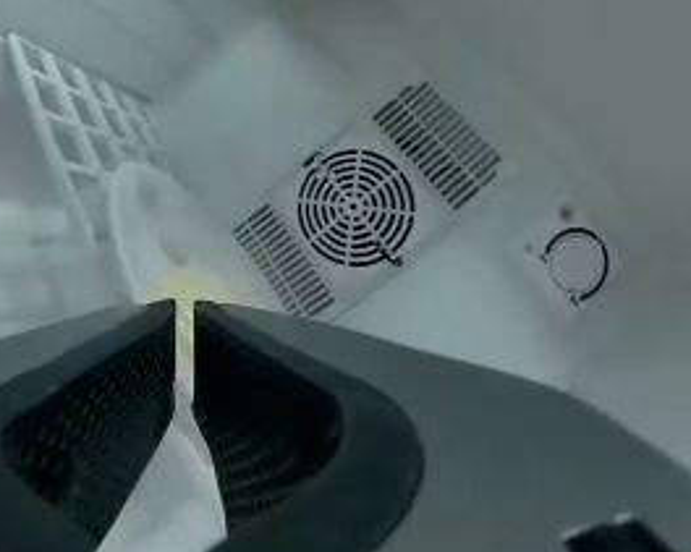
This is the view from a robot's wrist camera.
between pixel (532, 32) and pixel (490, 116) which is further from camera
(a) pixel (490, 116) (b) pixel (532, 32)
(a)
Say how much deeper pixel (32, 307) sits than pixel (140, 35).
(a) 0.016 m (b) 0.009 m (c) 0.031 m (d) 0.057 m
(d)
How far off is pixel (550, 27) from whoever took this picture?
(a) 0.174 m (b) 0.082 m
(a)
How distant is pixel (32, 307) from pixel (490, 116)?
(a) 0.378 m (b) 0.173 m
(a)
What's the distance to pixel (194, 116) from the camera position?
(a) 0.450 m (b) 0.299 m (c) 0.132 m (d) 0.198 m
(b)
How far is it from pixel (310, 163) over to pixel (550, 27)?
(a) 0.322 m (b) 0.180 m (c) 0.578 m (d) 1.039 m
(b)
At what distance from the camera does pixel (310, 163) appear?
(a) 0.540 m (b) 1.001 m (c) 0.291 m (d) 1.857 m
(c)
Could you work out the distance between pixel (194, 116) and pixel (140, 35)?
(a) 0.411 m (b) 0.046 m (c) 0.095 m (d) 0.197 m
(c)
